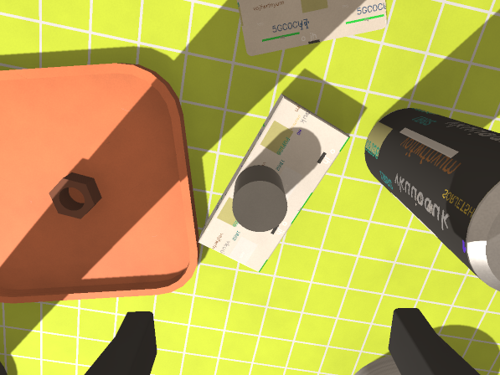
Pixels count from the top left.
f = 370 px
Query: To get the tool pointing straight at the cylinder near (259, 198), which way do I go and by how much in metres?
Result: Shift 0.001 m left and 0.008 m up.
Query: Which is closer to the gripper's jaws: the can near (457, 188), or the nut?
Result: The can is nearer.
Query: How much do the fingers need to go left or right to get in line with the tray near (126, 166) in metres?
Result: Probably 0.089 m left.
Query: Forward distance along the gripper's pointing direction, fingertips to the box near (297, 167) in metres?
Result: 0.132 m along the approach axis.
Query: the depth at the tray in metres?
Result: It's 0.249 m away.
Query: How do I reposition the tool tip sideways and up or down so it's aimed at the box in metres?
Result: It needs 0.024 m right and 0.017 m up.
